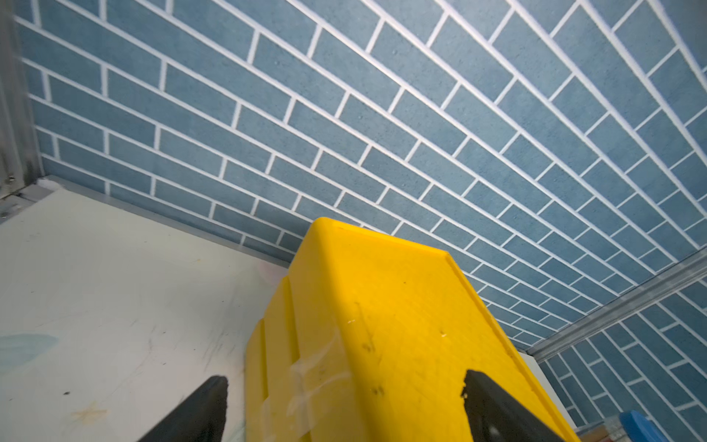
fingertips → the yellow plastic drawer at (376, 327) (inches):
3
